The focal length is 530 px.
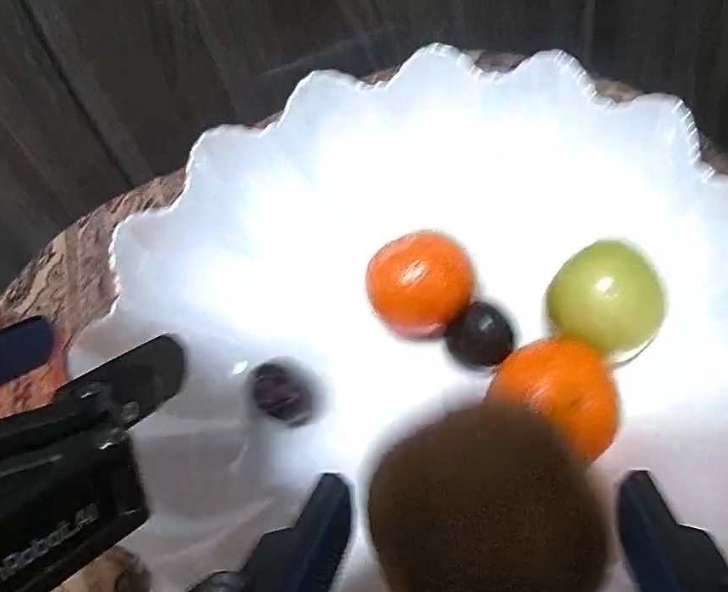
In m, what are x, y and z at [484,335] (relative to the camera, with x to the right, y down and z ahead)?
(0.046, 0.015, 0.196)

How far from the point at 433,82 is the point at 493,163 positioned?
5.3cm

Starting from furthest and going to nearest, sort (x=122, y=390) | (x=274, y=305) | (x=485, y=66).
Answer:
(x=485, y=66), (x=274, y=305), (x=122, y=390)

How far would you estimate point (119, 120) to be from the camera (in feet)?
1.24

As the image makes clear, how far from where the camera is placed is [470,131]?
25.1cm

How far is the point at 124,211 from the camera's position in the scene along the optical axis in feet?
1.19

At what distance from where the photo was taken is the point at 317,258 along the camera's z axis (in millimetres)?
262

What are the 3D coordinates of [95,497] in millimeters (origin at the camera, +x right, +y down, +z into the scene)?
(-60, 40, 97)

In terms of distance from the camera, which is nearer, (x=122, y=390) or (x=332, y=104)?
(x=122, y=390)

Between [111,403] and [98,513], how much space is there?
1.25 inches

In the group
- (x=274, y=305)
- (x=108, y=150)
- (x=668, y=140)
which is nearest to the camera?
(x=668, y=140)

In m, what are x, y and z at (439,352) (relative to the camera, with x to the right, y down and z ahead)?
(0.032, 0.024, 0.223)

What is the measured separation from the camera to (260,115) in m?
0.42

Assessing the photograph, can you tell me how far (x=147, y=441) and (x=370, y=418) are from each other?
0.10m

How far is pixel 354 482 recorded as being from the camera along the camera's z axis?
0.20 metres

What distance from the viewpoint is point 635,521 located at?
8.3cm

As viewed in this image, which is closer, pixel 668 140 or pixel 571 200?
pixel 668 140

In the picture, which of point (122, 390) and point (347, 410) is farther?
point (347, 410)

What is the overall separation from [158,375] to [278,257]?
12.0 cm

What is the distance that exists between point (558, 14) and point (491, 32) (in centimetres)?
7.1

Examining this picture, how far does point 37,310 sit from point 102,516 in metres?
0.30

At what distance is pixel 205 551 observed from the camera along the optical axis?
0.557ft

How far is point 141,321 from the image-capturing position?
0.22m
